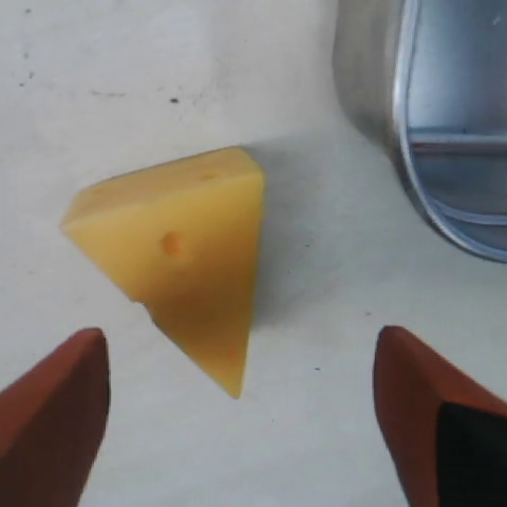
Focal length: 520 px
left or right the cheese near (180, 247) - left
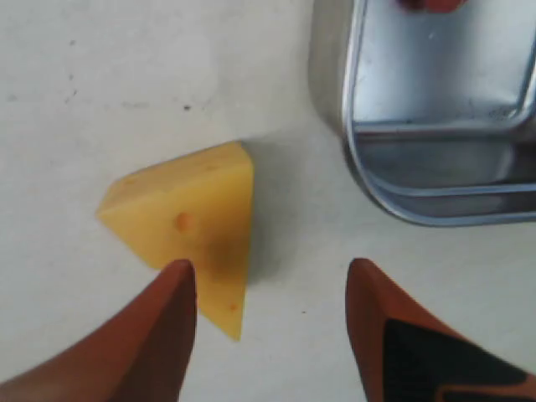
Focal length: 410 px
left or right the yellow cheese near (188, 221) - left
